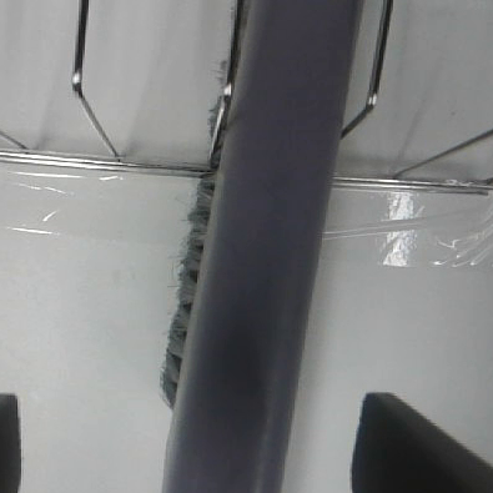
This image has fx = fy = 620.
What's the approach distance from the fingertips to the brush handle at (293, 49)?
7.3cm.
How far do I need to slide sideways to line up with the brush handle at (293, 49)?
2.9cm right.
